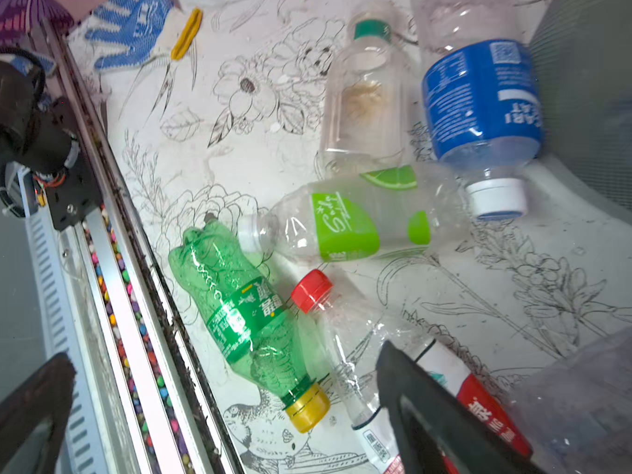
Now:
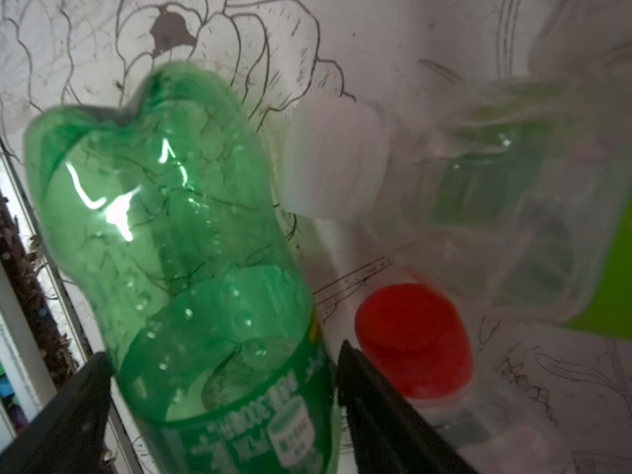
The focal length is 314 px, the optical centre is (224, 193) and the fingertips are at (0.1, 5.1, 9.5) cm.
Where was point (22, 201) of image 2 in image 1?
[168, 302]
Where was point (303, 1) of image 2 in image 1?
[248, 194]
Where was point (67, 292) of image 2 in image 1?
[187, 342]
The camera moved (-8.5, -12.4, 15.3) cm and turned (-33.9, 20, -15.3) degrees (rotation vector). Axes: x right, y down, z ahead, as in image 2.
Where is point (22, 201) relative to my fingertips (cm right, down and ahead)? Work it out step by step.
In image 1: (168, 302)
Lens distortion: small, but non-square pixels can throw off triangulation
Depth ≈ 14.0 cm
Right of the camera = (x - centre x) × depth / focal length = (22 - 224) × 14.0 / 314 = -9.0 cm
Down from the camera = (y - centre y) × depth / focal length = (201 - 193) × 14.0 / 314 = 0.4 cm
Offset = (right, down, depth) - fingertips = (-9.0, 0.4, 14.0) - (0.1, 5.1, 9.5) = (-9.1, -4.7, 4.5) cm
Between the fingers? no
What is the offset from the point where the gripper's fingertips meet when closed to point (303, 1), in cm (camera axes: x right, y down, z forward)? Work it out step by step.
In image 1: (248, 194)
Lens distortion: small
Without the rotation = (248, 194) rotated by (33.9, -20, 15.3) degrees = (156, -29)
Disparity in x = 156 - 303 = -147 px
Pixels from centre = 156 - 224 = -68 px
Depth = (focal length × move right - pixels from centre × move ahead) / disparity = (314 × (-8.5) - (-68) × 15.3) / (-147) = (-2669 - (-1040.4)) / (-147) = -1628.6 / (-147) = 11.1 cm
Right of the camera ≈ 2.8 cm
Down from the camera ≈ -6.3 cm
Offset = (right, down, depth) - fingertips = (2.8, -6.3, 11.1) - (0.1, 5.1, 9.5) = (2.7, -11.4, 1.6) cm
Between the fingers? no
